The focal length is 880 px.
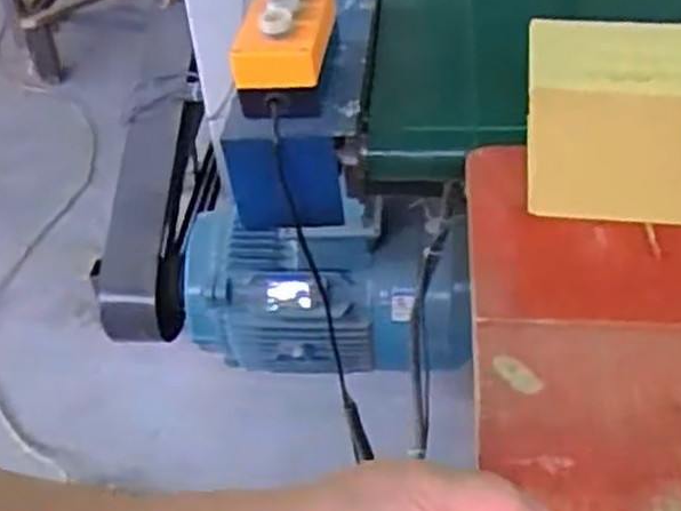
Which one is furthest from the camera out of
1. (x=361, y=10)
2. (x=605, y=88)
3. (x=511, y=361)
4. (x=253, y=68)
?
(x=361, y=10)

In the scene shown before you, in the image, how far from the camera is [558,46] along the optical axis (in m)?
0.66

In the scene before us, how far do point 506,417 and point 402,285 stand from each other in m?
0.78

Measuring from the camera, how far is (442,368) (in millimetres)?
1415

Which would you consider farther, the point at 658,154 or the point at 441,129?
the point at 441,129

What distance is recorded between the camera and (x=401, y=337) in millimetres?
1362

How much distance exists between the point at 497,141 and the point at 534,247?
166 mm

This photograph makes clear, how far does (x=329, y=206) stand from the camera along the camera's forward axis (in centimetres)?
82.1

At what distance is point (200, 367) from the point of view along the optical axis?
5.564ft

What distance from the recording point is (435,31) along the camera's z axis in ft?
3.22

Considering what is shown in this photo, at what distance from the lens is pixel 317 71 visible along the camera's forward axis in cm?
76.5

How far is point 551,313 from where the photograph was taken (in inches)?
23.96

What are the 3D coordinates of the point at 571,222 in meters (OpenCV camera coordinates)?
(0.185, -0.027, 0.688)

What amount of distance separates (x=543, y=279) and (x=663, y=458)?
6.41 inches

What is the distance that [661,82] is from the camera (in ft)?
2.05

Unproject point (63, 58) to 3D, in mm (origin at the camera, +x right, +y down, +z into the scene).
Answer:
(-728, -519, 2374)

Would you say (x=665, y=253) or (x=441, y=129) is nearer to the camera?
(x=665, y=253)

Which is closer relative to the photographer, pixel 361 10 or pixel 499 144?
pixel 499 144

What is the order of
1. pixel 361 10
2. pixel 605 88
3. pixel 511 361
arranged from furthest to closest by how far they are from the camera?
pixel 361 10
pixel 605 88
pixel 511 361

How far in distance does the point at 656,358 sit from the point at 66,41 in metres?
2.11

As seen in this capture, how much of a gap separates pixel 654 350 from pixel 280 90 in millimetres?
383

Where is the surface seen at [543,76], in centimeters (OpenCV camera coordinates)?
(15.0, -13.3, 63.7)

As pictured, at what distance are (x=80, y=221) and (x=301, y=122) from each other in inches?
51.57
